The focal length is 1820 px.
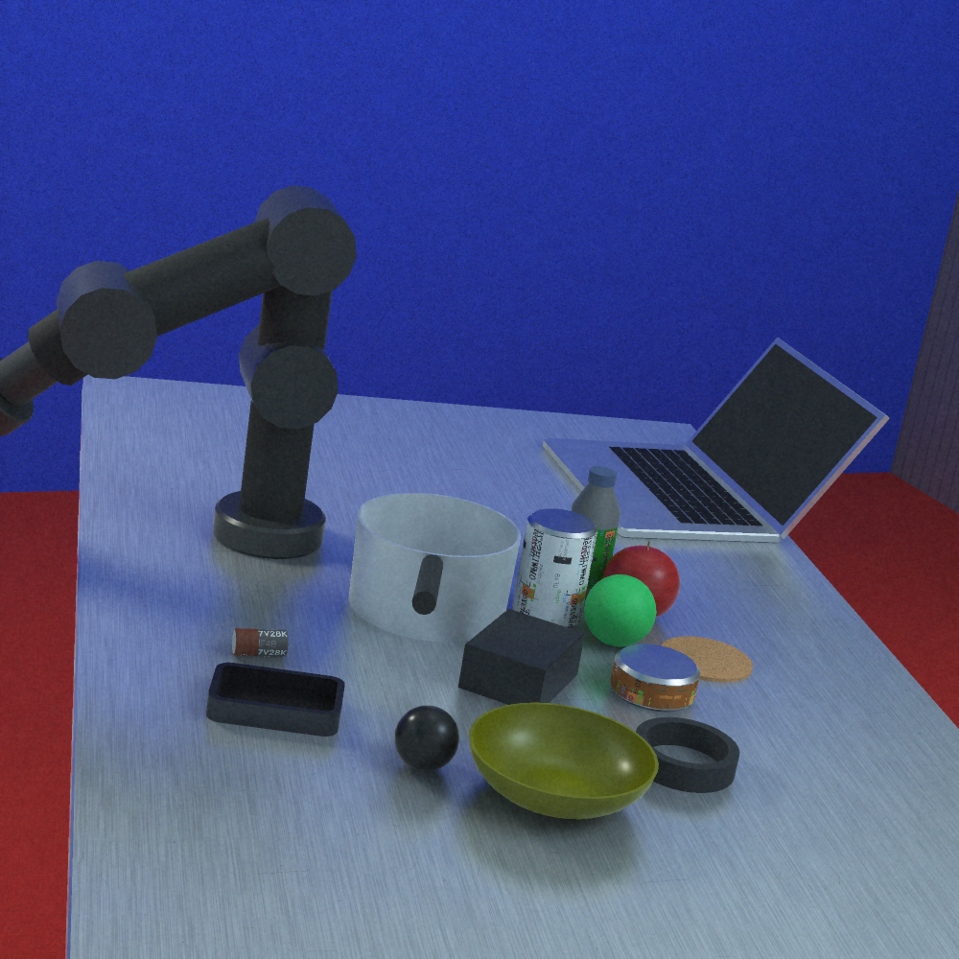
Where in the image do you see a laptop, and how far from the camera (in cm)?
(736,457), 240.8 cm

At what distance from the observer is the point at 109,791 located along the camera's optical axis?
1474 mm

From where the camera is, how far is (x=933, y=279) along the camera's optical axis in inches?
197.03

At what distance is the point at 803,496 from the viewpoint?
2251mm

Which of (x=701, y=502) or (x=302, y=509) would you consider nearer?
(x=302, y=509)

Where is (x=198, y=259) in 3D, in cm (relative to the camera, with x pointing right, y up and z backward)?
(-28.1, 22.0, -182.4)

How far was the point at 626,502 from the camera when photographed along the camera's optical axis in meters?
2.266

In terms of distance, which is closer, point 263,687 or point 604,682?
point 263,687

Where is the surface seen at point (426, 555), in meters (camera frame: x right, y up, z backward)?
(-0.053, -0.075, -1.798)

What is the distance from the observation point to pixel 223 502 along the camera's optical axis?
6.567 feet

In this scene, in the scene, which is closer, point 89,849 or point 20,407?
point 89,849

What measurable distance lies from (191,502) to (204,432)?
24.4cm

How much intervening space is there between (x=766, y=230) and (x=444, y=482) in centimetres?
263.8

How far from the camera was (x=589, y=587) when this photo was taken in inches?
78.09

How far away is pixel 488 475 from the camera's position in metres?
2.321

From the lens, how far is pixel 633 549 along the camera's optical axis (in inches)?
76.61

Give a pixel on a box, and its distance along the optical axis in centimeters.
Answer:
[521,659], 171.4 centimeters

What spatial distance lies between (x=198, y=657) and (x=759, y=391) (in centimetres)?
101.8

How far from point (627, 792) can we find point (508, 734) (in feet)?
0.497
